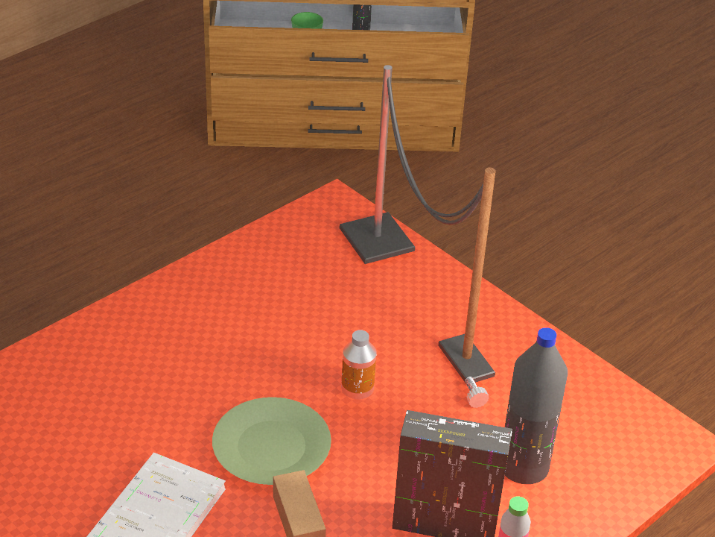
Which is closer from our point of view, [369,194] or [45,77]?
[369,194]

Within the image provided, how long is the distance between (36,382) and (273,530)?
553 millimetres

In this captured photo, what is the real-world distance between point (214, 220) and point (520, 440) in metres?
1.798

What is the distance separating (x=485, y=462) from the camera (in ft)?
7.017

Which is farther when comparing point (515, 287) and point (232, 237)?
point (515, 287)

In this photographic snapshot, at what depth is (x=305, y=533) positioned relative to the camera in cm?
220.6

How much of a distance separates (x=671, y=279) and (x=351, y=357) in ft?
5.287

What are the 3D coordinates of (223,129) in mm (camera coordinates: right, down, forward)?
(-403, -419, 4151)

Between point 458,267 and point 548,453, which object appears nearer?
point 548,453

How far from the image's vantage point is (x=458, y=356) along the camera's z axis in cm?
258.9

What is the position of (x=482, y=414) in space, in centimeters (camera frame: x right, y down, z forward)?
(22.6, 26.4, 249.7)

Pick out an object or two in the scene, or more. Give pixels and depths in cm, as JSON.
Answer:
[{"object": "bottle", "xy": [515, 519], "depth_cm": 216.5}]

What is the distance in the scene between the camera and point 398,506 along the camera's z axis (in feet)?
7.368

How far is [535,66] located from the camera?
182.48 inches

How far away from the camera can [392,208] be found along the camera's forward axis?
399.8cm

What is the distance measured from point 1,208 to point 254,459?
1.819 m

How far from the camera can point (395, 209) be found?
13.100 feet

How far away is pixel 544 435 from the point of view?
2299 millimetres
